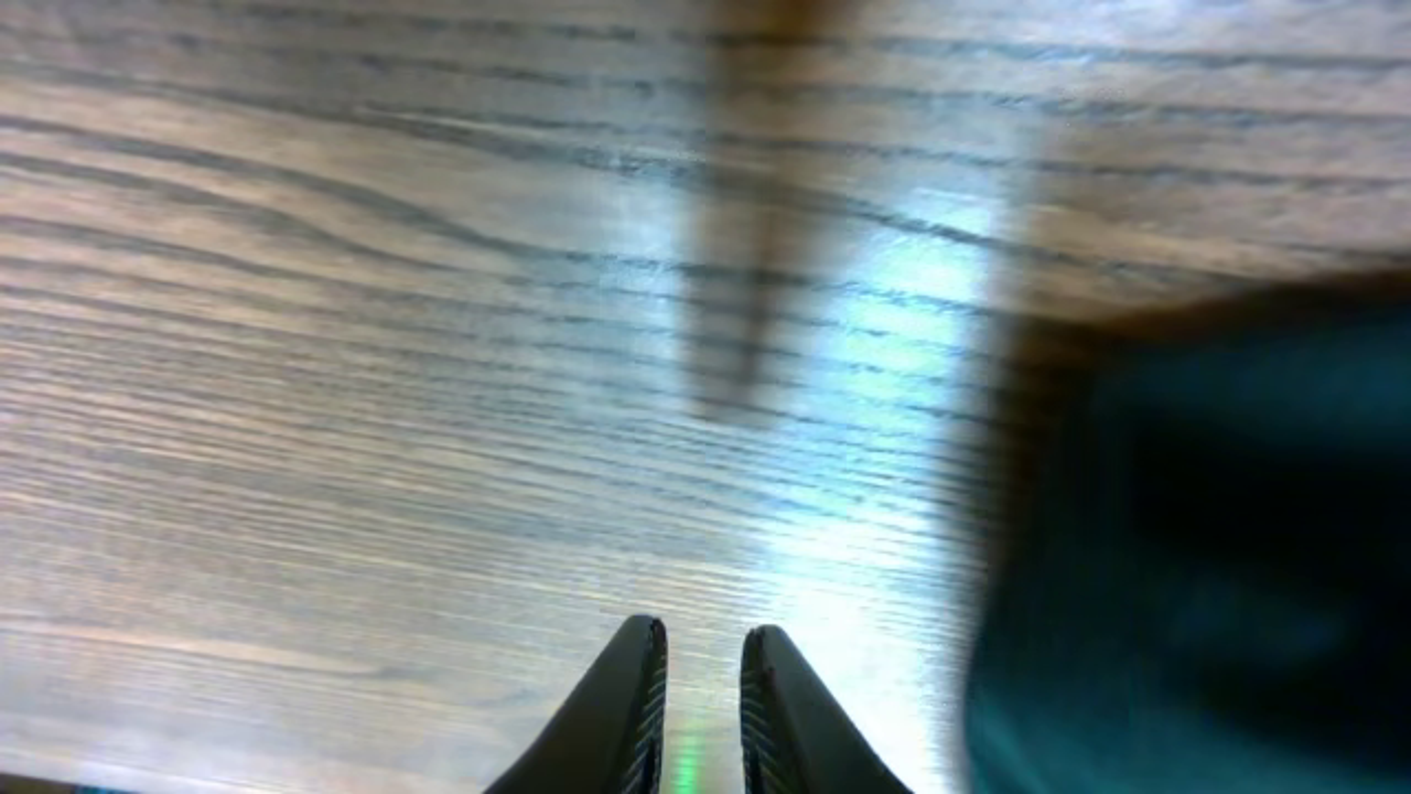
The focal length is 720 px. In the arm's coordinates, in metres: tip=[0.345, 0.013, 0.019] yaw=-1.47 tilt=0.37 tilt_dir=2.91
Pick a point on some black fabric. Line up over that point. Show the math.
Black fabric: at (1193, 664)
Spot straight below the gripper: (724, 487)
Gap right in the image: about 0.076 m
Gap up in the image: about -0.015 m
Image right, in the arm's axes = (cos(yaw), sin(yaw)) = (cos(-1.47), sin(-1.47)) = (0.101, -0.995)
Image up, in the arm's axes = (-sin(yaw), cos(yaw)) = (0.995, 0.101)
Move = gap right * image right + gap up * image up = 0.076 * (0.101, -0.995) + (-0.015) * (0.995, 0.101) = (-0.007, -0.077) m
New position = tip + move = (0.345, 0.013) + (-0.007, -0.077) = (0.338, -0.064) m
Distance to move = sqrt((-0.007)^2 + (-0.077)^2) = 0.077 m
Lined up before moving (within 0.02 m)? 0.077 >= 0.02, so no
